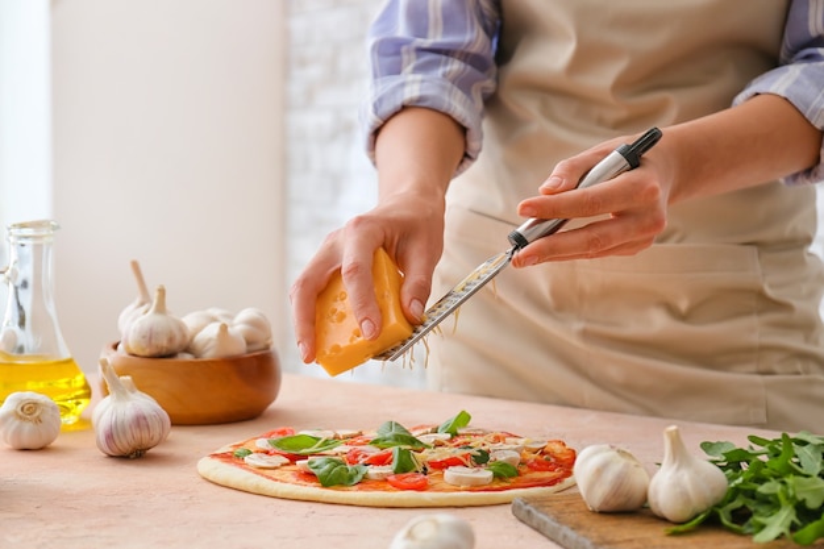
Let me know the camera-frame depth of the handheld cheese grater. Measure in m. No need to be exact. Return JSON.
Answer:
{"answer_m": 1.4}
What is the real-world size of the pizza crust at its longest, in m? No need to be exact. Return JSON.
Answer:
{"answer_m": 0.3}
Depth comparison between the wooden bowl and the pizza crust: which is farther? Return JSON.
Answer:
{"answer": "wooden bowl"}
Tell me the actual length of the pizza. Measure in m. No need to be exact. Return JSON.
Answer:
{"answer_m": 0.3}
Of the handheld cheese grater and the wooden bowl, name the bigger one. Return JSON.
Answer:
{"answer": "handheld cheese grater"}
